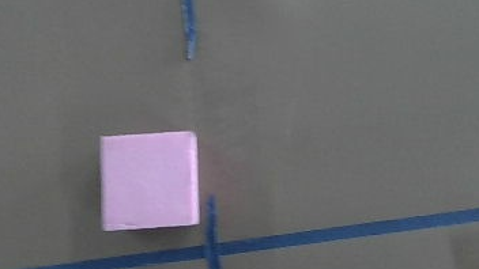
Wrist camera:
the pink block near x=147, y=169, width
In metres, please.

I'd estimate 0.058 metres.

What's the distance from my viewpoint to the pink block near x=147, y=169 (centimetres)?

The camera is 39.3 centimetres from the pink block near x=147, y=169.

